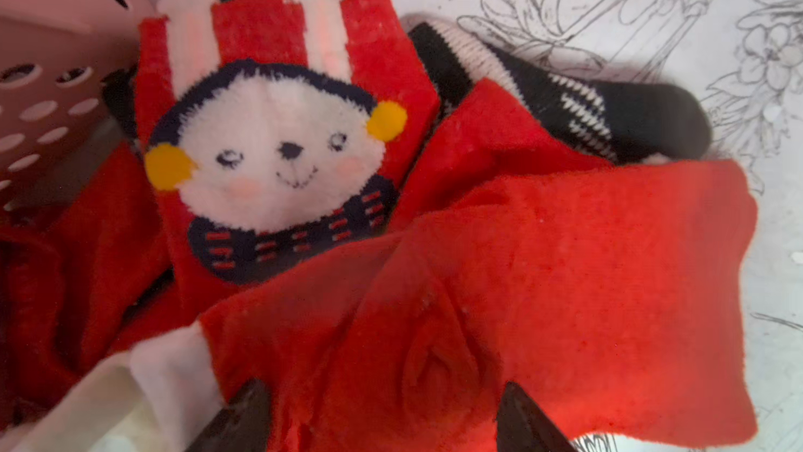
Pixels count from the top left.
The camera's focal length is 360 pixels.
What two moves in the plane normal to the approach direction would put the TCP in line with the top red sock at column 584, row 299? Report lengths in centimeters. Round it. Use signs: + is right and up.
(+5, +2)
